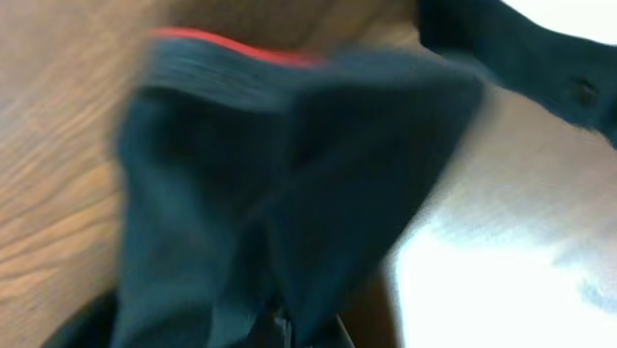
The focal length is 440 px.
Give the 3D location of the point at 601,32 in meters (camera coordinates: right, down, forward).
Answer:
(0.124, -0.060, 0.185)

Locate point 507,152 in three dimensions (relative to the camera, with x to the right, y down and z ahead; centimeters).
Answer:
(11.7, -1.3, 25.7)

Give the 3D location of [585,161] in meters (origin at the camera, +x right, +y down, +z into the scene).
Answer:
(0.157, -0.007, 0.249)

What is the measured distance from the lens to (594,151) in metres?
0.247

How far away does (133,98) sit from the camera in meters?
0.292

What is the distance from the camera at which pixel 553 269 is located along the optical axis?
0.889 ft

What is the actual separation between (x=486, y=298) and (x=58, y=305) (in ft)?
1.143

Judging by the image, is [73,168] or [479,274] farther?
[73,168]

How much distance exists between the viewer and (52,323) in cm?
38.4

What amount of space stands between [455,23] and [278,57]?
104 millimetres

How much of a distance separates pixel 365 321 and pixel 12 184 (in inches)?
11.91

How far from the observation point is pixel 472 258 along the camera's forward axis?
0.281 meters

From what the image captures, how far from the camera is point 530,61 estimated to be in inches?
8.19

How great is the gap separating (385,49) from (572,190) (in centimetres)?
13.6

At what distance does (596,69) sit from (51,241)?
39.3 cm

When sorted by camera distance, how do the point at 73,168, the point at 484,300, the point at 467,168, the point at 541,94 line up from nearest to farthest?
1. the point at 541,94
2. the point at 467,168
3. the point at 484,300
4. the point at 73,168

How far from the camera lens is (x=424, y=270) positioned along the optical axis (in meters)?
0.291

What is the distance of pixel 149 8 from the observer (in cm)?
28.1

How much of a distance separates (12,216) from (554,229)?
409 mm

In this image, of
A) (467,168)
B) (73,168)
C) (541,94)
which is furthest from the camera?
(73,168)

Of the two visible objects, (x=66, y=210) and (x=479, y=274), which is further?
(x=66, y=210)

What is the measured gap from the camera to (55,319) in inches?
15.01

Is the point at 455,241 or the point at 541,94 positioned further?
the point at 455,241
